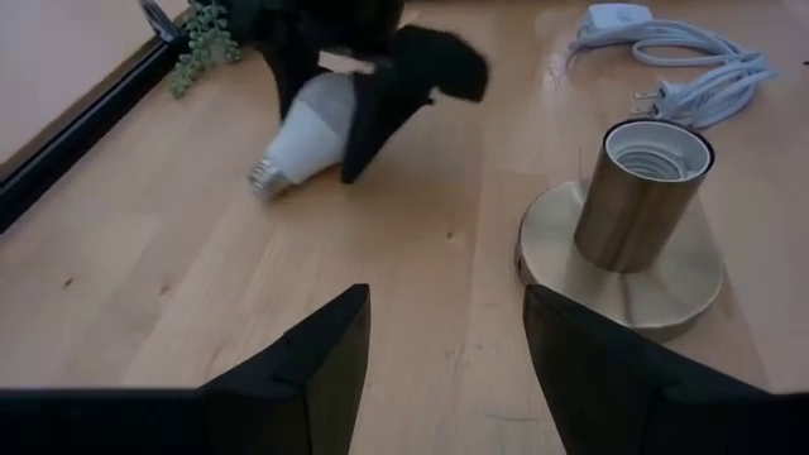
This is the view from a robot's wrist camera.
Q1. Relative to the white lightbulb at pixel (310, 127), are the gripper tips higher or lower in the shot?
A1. Lower.

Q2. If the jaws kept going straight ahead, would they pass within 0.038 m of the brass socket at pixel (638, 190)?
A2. No.

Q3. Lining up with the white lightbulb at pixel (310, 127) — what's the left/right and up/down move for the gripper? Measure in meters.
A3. Left 0.075 m, up 0.029 m.

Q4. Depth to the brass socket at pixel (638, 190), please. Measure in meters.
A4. 0.160 m.

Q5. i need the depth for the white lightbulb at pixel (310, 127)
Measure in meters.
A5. 0.271 m.

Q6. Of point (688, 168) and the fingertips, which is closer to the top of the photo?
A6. Point (688, 168).

